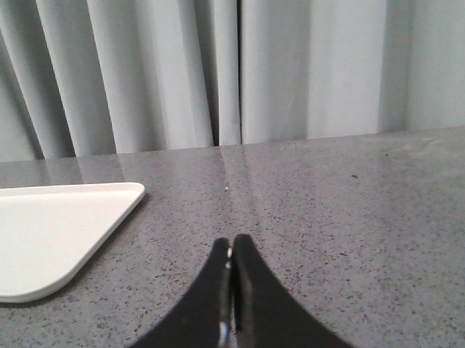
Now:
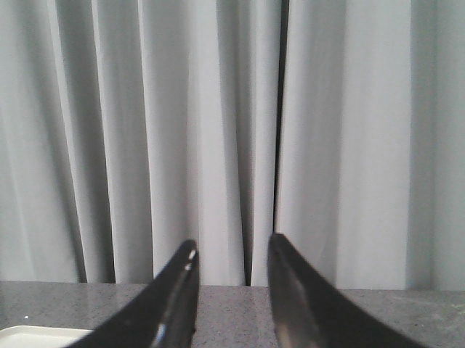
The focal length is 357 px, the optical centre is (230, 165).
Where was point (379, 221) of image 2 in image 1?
[352, 62]
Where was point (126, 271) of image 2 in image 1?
[86, 144]
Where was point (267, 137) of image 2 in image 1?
out of view
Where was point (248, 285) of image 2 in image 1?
[216, 145]
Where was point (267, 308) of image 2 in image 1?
[235, 158]
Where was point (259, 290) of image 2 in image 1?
[227, 148]
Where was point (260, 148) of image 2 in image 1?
out of view
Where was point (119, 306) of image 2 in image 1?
[79, 171]
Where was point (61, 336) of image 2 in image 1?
[14, 196]
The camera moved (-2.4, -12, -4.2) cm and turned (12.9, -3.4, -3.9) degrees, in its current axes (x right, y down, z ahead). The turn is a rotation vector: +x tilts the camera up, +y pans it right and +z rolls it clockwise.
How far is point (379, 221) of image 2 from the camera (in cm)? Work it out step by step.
In image 1: (352, 62)
Lens distortion: small
With the camera's turn undone = (352, 62) rotated by (-12.9, 3.4, 3.9) degrees = (375, 153)
Shift in y = 153 - 221 = -68 px
Pixels from centre = 153 - 165 = -12 px
Depth = (focal length · move down - pixels from centre · move ahead) / shift = (357 · (-12) - (-12) · (-4.2)) / (-68) = (-4284 - 50.4) / (-68) = -4334.4 / (-68) = 63.7 cm
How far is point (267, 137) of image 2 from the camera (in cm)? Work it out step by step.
In image 1: out of view, so can't triangulate
Estimated depth ≈ 64.4 cm
